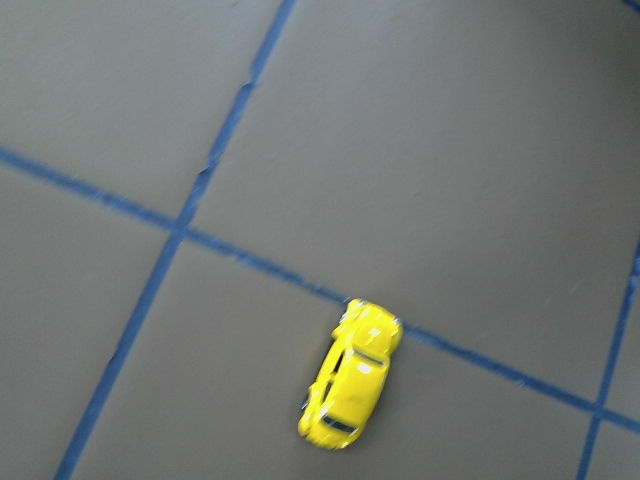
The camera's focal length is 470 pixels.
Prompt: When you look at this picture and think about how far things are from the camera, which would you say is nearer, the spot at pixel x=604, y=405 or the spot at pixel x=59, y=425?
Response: The spot at pixel x=59, y=425

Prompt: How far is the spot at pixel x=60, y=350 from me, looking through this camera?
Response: 12.6 inches

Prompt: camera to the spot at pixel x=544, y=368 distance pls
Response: 15.9 inches

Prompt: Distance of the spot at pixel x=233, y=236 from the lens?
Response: 14.0 inches

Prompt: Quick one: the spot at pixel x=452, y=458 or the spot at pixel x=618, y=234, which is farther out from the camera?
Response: The spot at pixel x=618, y=234

